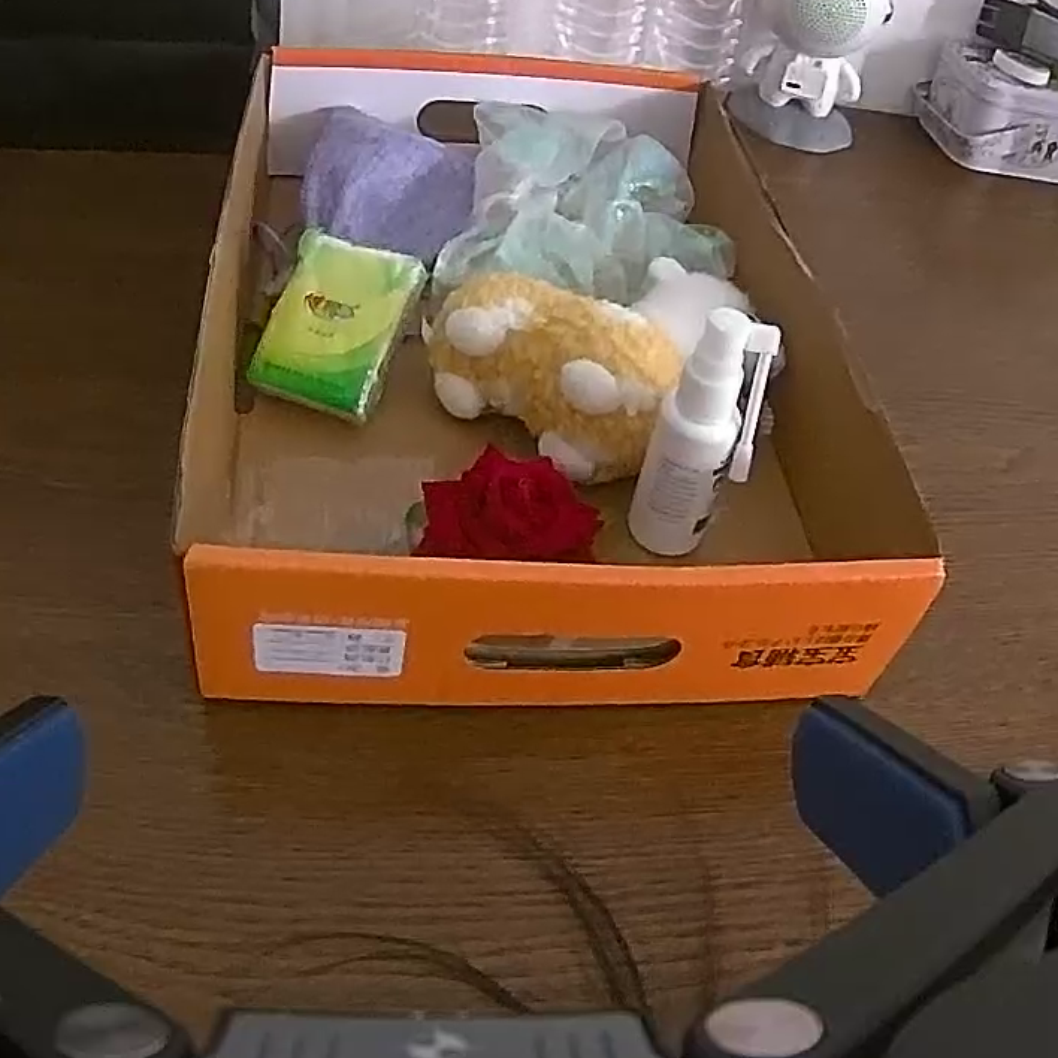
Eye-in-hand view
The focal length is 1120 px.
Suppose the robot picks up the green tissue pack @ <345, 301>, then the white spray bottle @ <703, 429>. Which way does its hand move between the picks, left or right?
right
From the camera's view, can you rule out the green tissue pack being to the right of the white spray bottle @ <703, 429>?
yes
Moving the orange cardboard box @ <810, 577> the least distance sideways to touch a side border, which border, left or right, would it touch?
right
